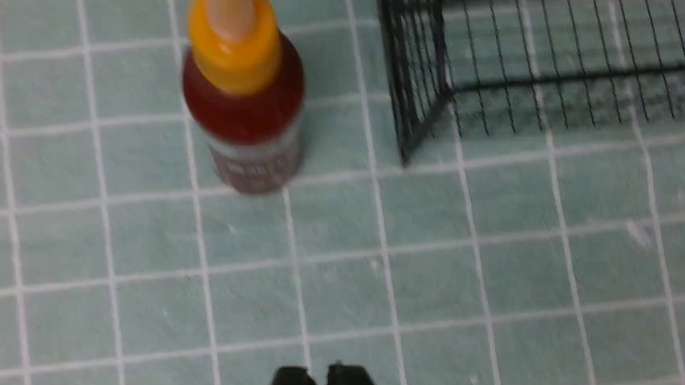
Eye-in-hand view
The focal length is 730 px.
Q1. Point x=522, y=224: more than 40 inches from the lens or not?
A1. No

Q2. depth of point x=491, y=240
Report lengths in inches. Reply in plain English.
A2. About 15.3 inches.

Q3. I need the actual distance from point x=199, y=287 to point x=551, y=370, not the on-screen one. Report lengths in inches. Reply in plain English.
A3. Around 7.3 inches, point to point.

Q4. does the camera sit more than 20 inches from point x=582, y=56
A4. No

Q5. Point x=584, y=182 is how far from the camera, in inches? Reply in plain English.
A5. The depth is 15.7 inches.

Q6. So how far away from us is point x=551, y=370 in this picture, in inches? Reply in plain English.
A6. Point x=551, y=370 sits about 14.9 inches away.

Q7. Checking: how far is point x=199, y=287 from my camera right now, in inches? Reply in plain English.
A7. That's 14.7 inches.

